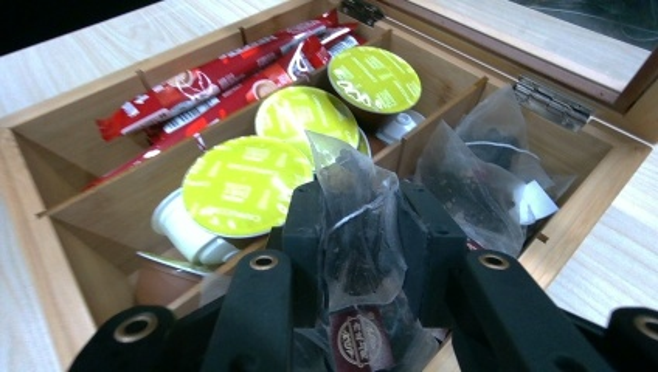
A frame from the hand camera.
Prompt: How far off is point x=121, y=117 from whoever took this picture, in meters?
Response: about 0.167 m

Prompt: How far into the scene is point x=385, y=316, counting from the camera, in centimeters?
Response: about 10.7 cm

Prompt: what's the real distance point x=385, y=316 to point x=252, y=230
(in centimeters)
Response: about 5.5 cm

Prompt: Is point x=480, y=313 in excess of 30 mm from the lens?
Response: yes

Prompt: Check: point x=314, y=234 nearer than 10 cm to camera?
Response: yes

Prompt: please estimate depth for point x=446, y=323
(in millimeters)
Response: about 77 mm

